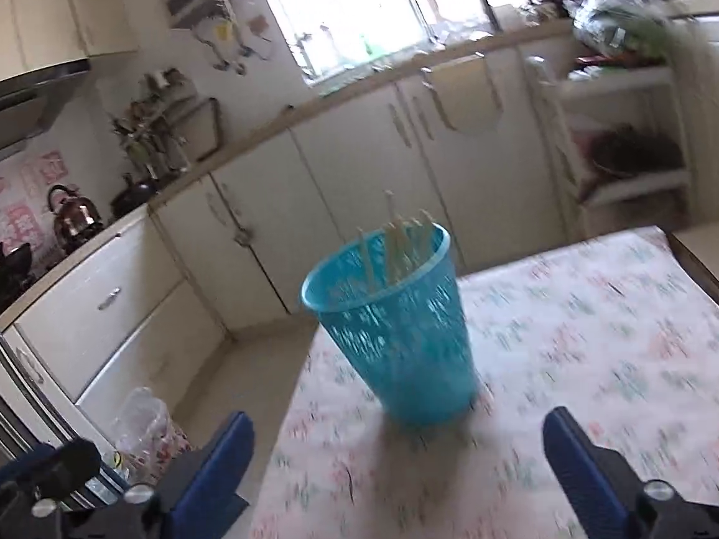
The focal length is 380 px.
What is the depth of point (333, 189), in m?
1.221
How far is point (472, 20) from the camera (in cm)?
125.3
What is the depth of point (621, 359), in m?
0.325
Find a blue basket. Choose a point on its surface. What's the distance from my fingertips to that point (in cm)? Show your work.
Where the fingertips would meet: pixel (402, 417), depth ≈ 12.9 cm
Blue basket: pixel (403, 336), depth ≈ 29.3 cm
Forward = object depth - fingertip depth = 29.3 - 12.9 = 16.4 cm
Right of the fingertips ≈ 0.2 cm
Down from the fingertips ≈ -1.8 cm
Straight-line distance = √(forward² + right² + down²) = √(16.4² + 0.2² + (-1.8)²) = 16.5 cm
